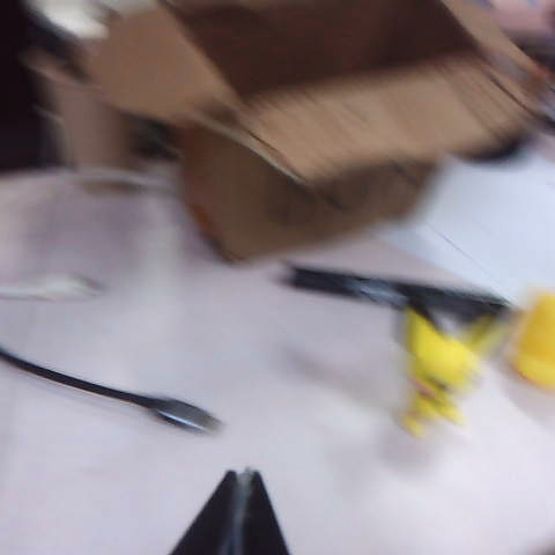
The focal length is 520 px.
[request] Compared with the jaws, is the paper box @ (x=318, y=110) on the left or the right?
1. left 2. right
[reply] 2. right
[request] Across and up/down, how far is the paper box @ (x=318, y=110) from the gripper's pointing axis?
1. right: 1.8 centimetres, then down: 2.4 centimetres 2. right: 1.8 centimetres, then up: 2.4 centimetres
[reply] 2. right: 1.8 centimetres, then up: 2.4 centimetres
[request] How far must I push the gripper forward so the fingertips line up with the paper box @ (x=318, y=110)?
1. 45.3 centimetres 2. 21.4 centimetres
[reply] 2. 21.4 centimetres
